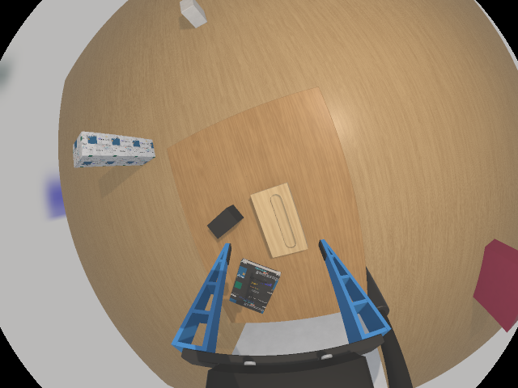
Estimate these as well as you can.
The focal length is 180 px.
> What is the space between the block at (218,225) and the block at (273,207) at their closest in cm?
5.1 cm.
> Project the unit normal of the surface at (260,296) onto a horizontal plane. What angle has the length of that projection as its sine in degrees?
0°.
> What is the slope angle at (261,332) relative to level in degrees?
90°.
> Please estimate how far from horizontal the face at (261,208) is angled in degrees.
0°.
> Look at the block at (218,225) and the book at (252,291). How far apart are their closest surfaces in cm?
9.8 cm.
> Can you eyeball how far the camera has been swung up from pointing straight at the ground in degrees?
15°.
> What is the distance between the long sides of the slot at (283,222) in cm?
3.1 cm.
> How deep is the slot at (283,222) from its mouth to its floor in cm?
0.9 cm.
